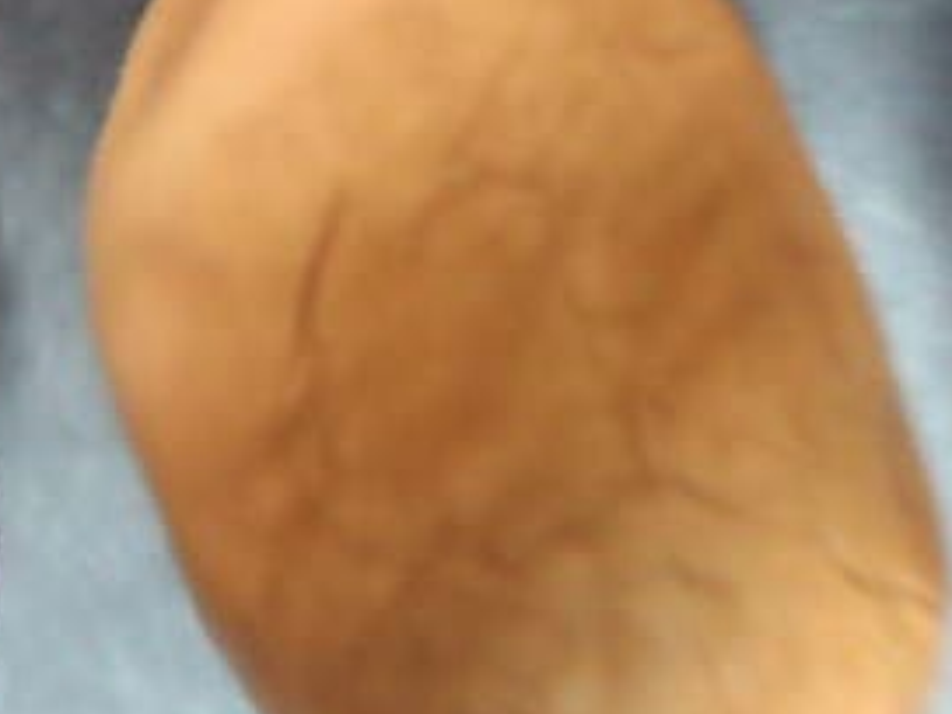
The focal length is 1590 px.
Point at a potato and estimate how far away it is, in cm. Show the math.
Position in the image: (516, 404)
Edge pixels: (175, 545), (856, 268)
Size in pixels = √((856 - 175)² + (545 - 268)²) = 735 px
Real size ≈ 5.5 cm
Depth = focal length · real size / size in pixels = 1590 · 5.5 / 735 = 11.9 cm
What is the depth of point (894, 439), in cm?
12.3
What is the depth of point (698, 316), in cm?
11.3
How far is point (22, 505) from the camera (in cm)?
16.0
